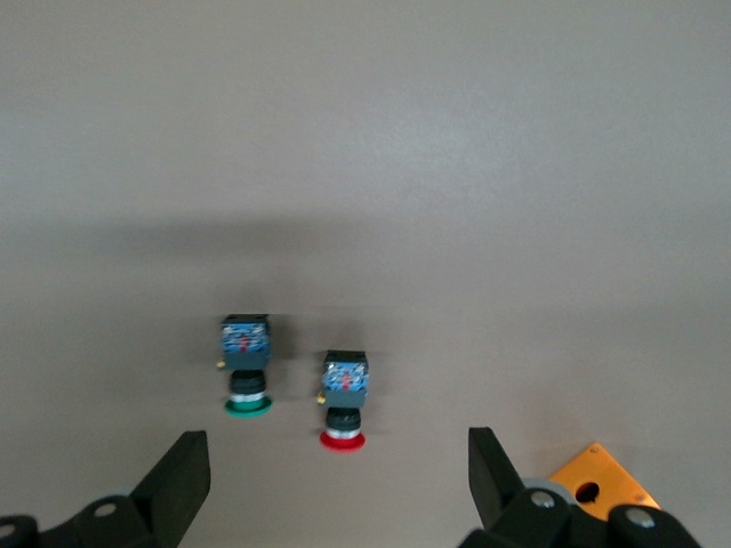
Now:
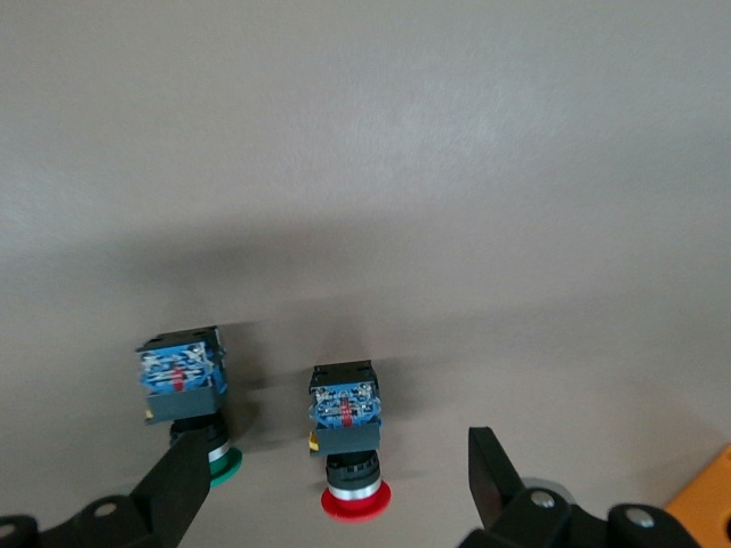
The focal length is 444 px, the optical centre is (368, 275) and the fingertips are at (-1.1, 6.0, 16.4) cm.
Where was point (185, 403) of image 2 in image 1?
[245, 360]
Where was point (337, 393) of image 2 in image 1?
[342, 368]
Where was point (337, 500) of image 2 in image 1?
[330, 437]
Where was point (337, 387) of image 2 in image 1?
[342, 364]
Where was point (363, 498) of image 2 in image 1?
[347, 438]
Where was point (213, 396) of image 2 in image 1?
[262, 359]
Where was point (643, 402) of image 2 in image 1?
[540, 406]
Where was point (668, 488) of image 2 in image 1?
[549, 467]
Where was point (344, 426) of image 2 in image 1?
[343, 390]
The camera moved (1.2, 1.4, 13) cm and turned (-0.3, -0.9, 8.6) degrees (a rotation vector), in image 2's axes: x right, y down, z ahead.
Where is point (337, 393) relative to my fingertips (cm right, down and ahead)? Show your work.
Match in image 1: (342, 368)
Lens distortion: small
Without the rotation = (342, 368) rotated by (0.3, 0.9, -8.6) degrees = (363, 368)
Shift in x = 363 - 337 = 26 px
Pixels from centre = 363 - 368 = -5 px
Depth = (focal length * move right - pixels from centre * move ahead) / shift = (444 * 1.2 - (-5) * 13) / 26 = (532.8 - (-65)) / 26 = 597.8 / 26 = 23.0 cm
Right of the camera = (x - centre x) * depth / focal length = (337 - 368) * 23.0 / 444 = -1.6 cm
Down from the camera = (y - centre y) * depth / focal length = (393 - 275) * 23.0 / 444 = 6.1 cm
Offset = (right, down, depth) - fingertips = (-1.6, 6.1, 23.0) - (-1.1, 6.0, 16.4) = (-0.5, 0.1, 6.6) cm
Between the fingers? no
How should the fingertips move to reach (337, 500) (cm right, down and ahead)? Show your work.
Match in image 1: (330, 437)
Lens distortion: small
Without the rotation = (330, 437) rotated by (0.3, 0.9, -8.6) degrees = (361, 438)
Shift in y = 438 - 500 = -62 px
Pixels from centre = 438 - 275 = 163 px
Depth = (focal length * move down - pixels from centre * move ahead) / shift = (444 * 1.4 - 163 * 13) / (-62) = (621.6 - 2119) / (-62) = -1497.4 / (-62) = 24.2 cm
Right of the camera = (x - centre x) * depth / focal length = (337 - 368) * 24.2 / 444 = -1.7 cm
Down from the camera = (y - centre y) * depth / focal length = (500 - 275) * 24.2 / 444 = 12.3 cm
Offset = (right, down, depth) - fingertips = (-1.7, 12.3, 24.2) - (-1.1, 6.0, 16.4) = (-0.6, 6.3, 7.8) cm
Between the fingers? no
